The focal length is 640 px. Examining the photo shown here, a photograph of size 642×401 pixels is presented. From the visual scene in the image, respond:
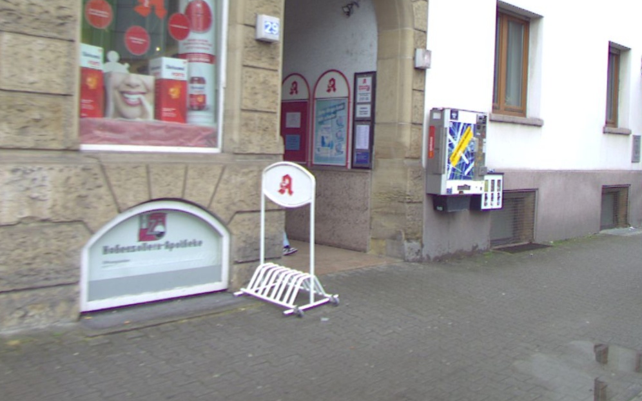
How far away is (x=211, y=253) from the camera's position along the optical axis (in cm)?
598

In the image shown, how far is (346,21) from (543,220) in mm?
4512

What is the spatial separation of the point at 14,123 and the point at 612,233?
34.3 feet

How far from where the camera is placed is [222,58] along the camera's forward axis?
19.6 feet

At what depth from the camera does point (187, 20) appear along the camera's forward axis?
594 cm

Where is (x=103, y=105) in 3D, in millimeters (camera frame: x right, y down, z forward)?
(-1888, -790, 5414)

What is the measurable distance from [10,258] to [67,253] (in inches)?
16.7

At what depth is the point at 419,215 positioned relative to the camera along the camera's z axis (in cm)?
800

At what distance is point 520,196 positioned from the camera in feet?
32.7

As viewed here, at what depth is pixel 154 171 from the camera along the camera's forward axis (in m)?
5.25

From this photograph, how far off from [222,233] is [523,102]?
20.6 feet

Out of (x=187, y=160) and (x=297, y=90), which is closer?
(x=187, y=160)

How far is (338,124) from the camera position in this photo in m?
8.60

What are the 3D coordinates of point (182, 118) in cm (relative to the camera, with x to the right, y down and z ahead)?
(-128, -72, 582)

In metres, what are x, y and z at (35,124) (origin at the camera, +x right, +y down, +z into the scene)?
(-2.11, -0.54, 4.58)

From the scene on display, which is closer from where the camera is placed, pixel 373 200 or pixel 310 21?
pixel 373 200

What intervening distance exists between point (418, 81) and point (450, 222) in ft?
6.03

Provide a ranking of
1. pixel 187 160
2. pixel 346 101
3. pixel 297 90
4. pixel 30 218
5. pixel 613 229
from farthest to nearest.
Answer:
pixel 613 229 > pixel 297 90 > pixel 346 101 > pixel 187 160 > pixel 30 218

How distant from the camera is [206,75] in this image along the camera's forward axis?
600 cm

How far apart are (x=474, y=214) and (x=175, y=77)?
15.7ft

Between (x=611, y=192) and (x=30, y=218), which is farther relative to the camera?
(x=611, y=192)

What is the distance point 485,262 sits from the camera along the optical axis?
27.4 ft

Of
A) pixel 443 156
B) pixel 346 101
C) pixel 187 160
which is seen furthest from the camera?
pixel 346 101
